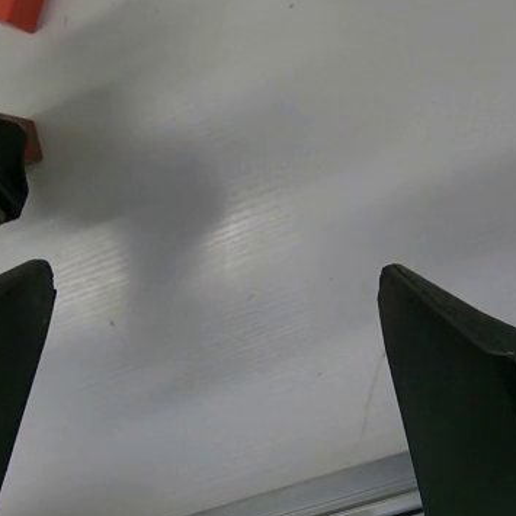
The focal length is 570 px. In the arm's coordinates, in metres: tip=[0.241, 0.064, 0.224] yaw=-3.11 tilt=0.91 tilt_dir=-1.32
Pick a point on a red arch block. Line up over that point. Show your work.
Red arch block: pixel (16, 5)
Where the gripper would land: (322, 237)
Offset right in the picture ~ -0.195 m
Offset up in the picture ~ 0.151 m
Picture right, in the arm's axes = (cos(yaw), sin(yaw)) = (cos(-3.11), sin(-3.11)) = (-1.000, -0.032)
Picture up, in the arm's axes = (-sin(yaw), cos(yaw)) = (0.032, -1.000)
Move = offset right * picture right + offset up * picture up = -0.195 * (-1.000, -0.032) + 0.151 * (0.032, -1.000) = (0.200, -0.145) m
Goal = tip + move = (0.241, 0.064) + (0.200, -0.145) = (0.441, -0.081) m
Length of the move = sqrt(0.200**2 + (-0.145)**2) = 0.247 m
Lined up already (within 0.02 m)? 0.247 >= 0.02, so no
